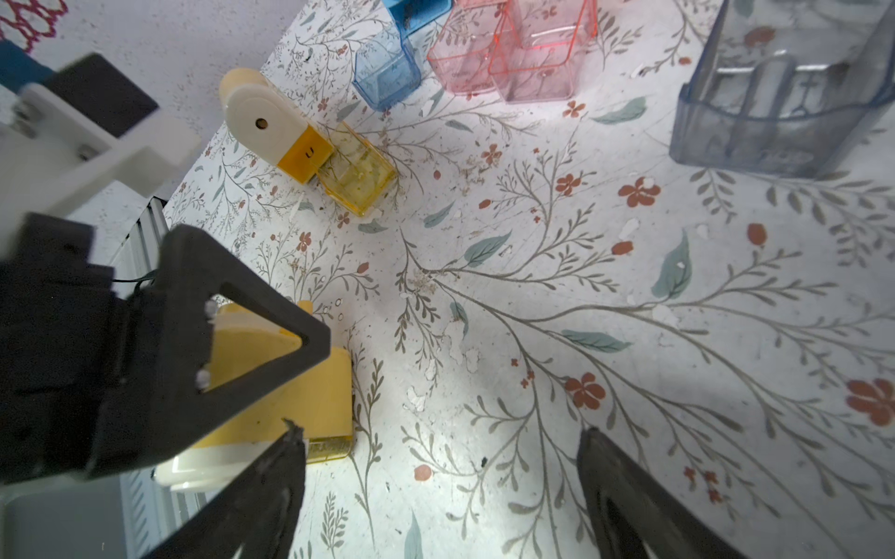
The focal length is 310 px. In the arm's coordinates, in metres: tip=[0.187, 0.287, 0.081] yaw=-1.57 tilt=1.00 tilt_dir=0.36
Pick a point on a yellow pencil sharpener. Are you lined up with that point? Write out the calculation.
Yellow pencil sharpener: at (312, 400)
Where the gripper would land if it went straight down: (513, 446)
Gap right in the image ≈ -0.099 m
Gap up in the image ≈ 0.019 m
Image right, in the arm's axes = (cos(yaw), sin(yaw)) = (cos(-1.57), sin(-1.57)) = (0.001, -1.000)
Image up, in the arm's axes = (-sin(yaw), cos(yaw)) = (1.000, 0.001)
Move = gap right × image right + gap up × image up = -0.099 × (0.001, -1.000) + 0.019 × (1.000, 0.001) = (0.019, 0.099) m
Goal = tip + move = (0.187, 0.287) + (0.019, 0.099) = (0.206, 0.386) m
Distance to move = √(0.019² + 0.099²) = 0.101 m
Lined up (within 0.02 m)? 0.101 ≥ 0.02, so no
